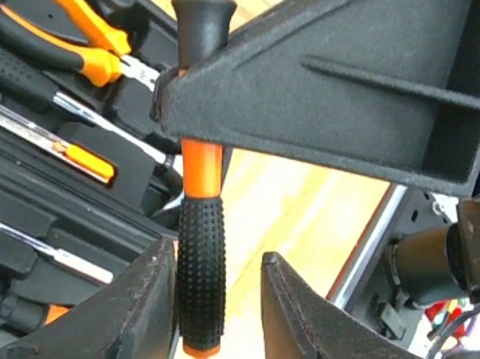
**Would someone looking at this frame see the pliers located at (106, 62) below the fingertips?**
No.

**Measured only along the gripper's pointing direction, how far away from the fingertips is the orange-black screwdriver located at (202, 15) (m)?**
0.023 metres.

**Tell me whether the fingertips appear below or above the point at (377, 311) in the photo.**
Above.

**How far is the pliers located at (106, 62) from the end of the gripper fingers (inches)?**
8.2 inches.

